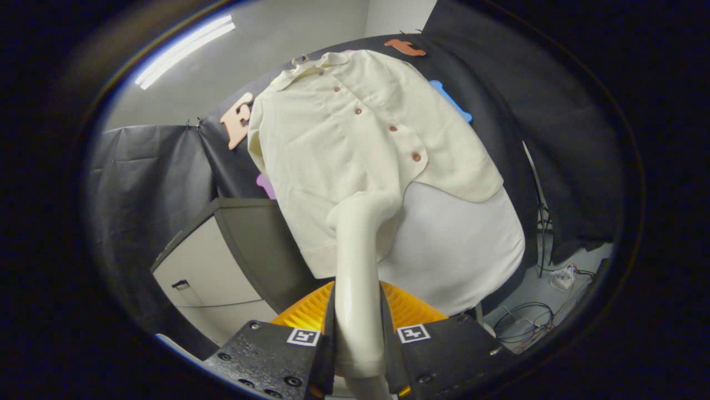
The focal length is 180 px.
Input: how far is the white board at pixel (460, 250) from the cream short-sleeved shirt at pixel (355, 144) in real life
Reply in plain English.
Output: 26.8 centimetres
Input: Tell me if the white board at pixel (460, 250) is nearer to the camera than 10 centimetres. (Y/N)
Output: N
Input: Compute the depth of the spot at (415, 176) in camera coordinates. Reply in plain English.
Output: Somewhere near 27.9 centimetres.
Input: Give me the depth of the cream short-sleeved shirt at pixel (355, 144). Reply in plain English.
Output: That's 29.8 centimetres.
